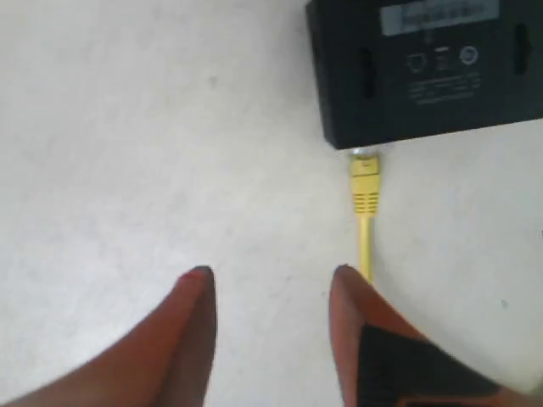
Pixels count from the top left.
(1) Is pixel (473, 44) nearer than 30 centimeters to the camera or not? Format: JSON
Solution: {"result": true}
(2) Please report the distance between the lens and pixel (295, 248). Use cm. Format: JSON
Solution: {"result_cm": 19}
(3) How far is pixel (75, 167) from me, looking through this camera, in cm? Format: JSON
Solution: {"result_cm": 17}
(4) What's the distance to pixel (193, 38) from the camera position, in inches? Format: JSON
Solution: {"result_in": 6}
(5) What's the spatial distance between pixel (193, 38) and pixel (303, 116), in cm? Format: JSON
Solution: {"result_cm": 5}
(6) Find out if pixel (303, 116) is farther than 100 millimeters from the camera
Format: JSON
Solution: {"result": true}
